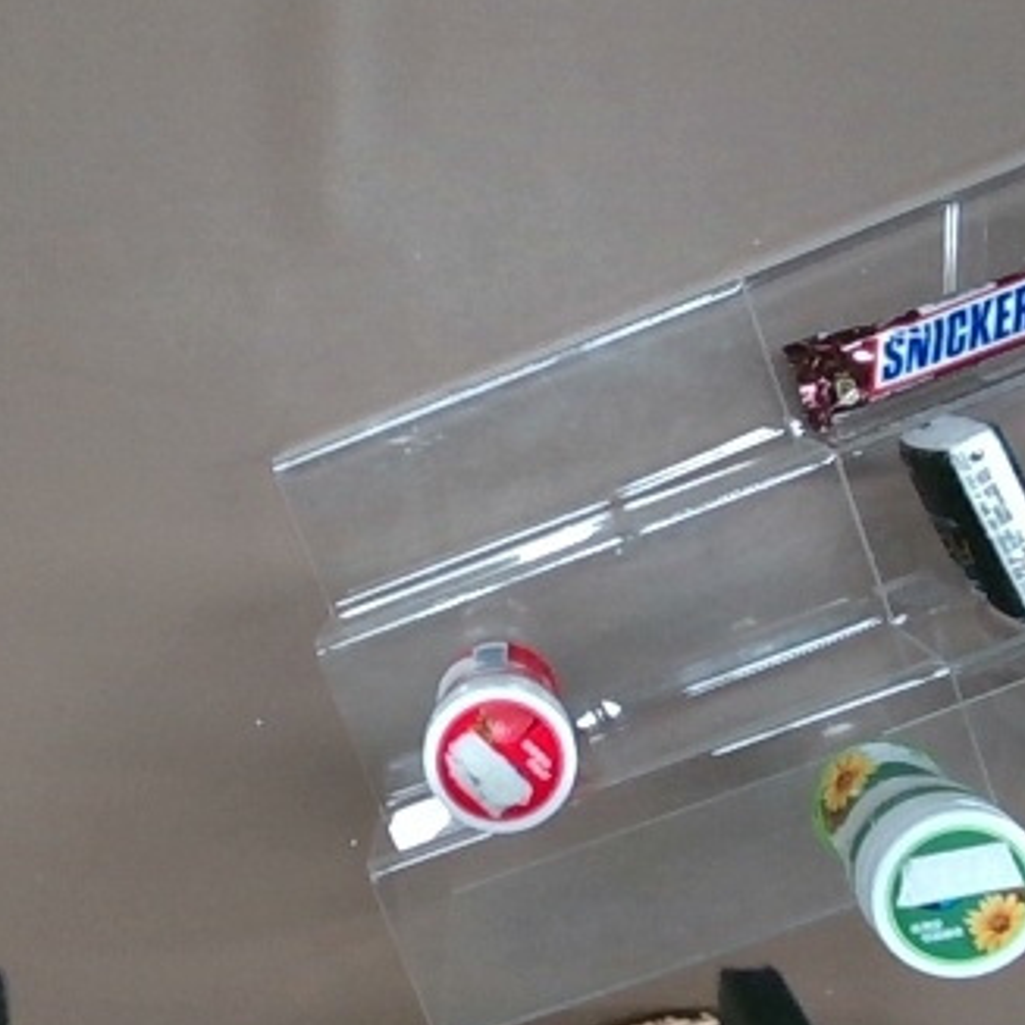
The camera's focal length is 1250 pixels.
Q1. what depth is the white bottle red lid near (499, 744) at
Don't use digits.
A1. thirty-nine centimetres

